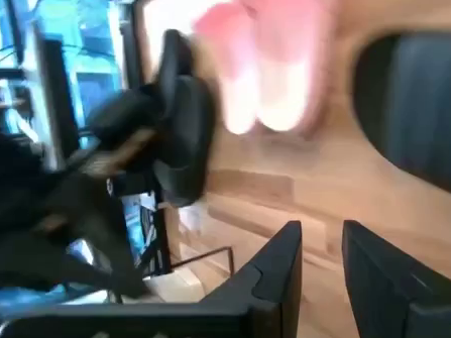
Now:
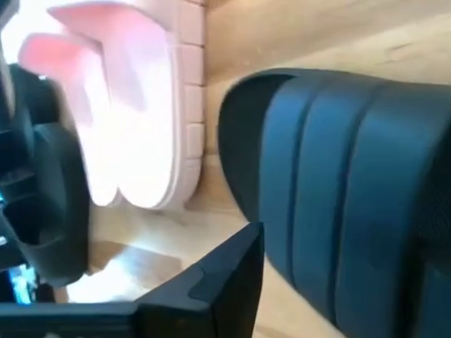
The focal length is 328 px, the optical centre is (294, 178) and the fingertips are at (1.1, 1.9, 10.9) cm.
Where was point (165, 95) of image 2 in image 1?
[305, 47]
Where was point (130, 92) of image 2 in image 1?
[273, 47]
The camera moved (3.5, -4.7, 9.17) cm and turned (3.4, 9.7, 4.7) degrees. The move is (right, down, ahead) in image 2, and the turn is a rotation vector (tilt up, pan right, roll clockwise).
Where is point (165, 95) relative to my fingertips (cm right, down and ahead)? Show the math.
In image 1: (305, 47)
Lens distortion: small
With the camera's turn undone = (305, 47) rotated by (-3.4, -9.7, -4.7) degrees = (240, 70)
Shift in x = 240 - 165 = 75 px
Pixels from centre = 240 - 294 = -54 px
Depth = (focal length * move right - pixels from centre * move ahead) / shift = (328 * 3.5 - (-54) * 9.17) / 75 = (1148 - (-495.18)) / 75 = 1643.18 / 75 = 21.9 cm
Right of the camera = (x - centre x) * depth / focal length = (165 - 294) * 21.9 / 328 = -8.6 cm
Down from the camera = (y - centre y) * depth / focal length = (95 - 178) * 21.9 / 328 = -5.5 cm
From the fingertips = (right, down, depth) - fingertips = (-8.6, -5.5, 21.9) - (1.1, 1.9, 10.9) = (-9.7, -7.4, 11.0) cm
Between the fingers? no
